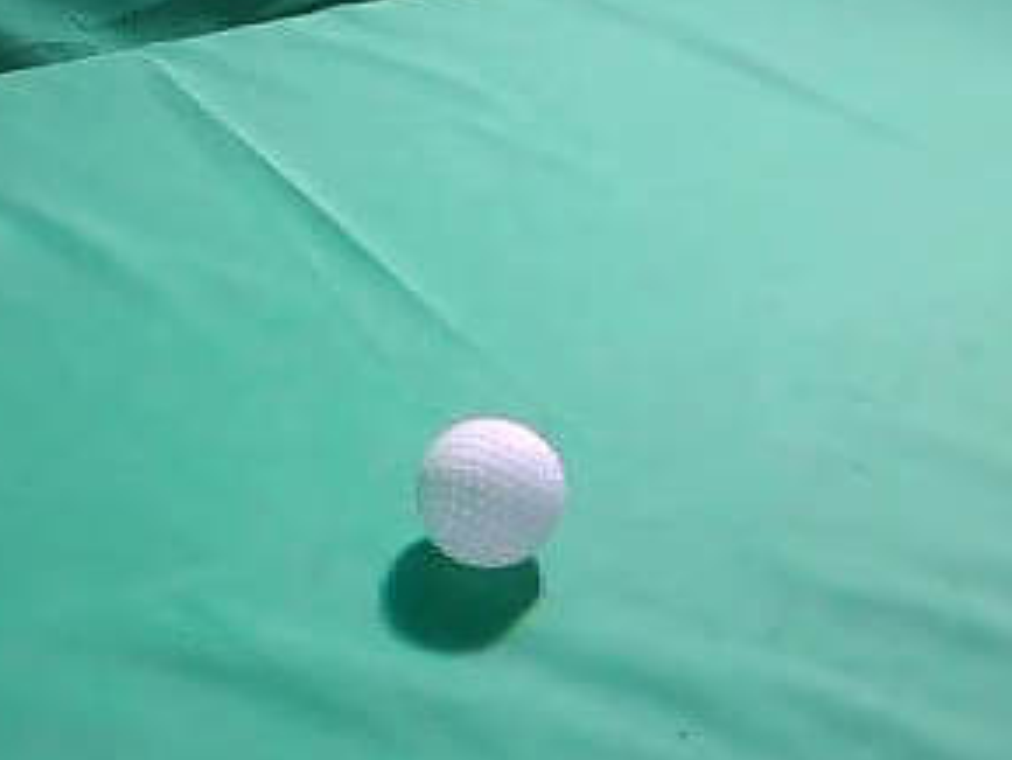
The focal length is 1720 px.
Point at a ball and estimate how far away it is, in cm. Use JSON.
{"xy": [491, 481], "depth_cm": 44.7}
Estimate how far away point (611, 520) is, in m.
0.488
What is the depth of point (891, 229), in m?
0.626
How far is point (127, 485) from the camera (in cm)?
50.7
